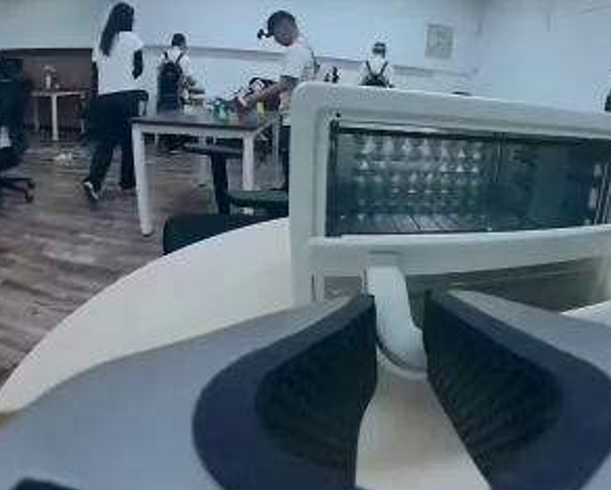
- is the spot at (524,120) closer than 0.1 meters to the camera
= no
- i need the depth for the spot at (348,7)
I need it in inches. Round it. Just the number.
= 139
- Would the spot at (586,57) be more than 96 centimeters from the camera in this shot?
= yes
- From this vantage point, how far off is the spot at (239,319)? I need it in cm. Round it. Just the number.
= 41
